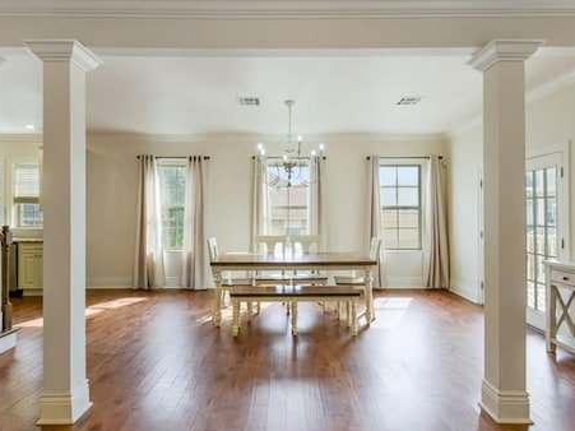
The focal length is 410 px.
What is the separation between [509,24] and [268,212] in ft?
15.9

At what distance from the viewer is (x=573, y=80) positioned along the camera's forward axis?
383 centimetres

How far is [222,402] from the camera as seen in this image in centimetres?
274

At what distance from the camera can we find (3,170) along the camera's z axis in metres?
7.00

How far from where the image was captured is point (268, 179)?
6.90m

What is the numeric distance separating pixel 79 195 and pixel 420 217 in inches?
222

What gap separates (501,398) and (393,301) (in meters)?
3.48

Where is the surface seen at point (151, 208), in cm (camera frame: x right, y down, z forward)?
(-228, -12, 693)

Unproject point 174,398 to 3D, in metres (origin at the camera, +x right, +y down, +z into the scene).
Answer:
(-0.77, 1.24, 2.82)

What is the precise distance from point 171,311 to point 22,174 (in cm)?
394

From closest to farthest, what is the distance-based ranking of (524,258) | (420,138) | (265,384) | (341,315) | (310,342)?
(524,258), (265,384), (310,342), (341,315), (420,138)

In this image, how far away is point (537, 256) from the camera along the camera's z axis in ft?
14.4

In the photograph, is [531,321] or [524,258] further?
[531,321]

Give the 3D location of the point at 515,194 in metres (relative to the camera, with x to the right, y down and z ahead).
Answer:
(1.38, -0.13, 2.44)

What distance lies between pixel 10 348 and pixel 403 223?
5615mm

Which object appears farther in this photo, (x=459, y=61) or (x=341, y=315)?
(x=341, y=315)

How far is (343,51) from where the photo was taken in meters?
2.62

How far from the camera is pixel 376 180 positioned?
6780 mm

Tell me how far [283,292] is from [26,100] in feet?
12.2

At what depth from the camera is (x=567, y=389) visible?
287cm

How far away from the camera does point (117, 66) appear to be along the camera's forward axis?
372cm

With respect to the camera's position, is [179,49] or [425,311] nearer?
[179,49]

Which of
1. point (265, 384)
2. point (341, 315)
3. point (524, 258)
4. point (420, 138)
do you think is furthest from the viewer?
point (420, 138)
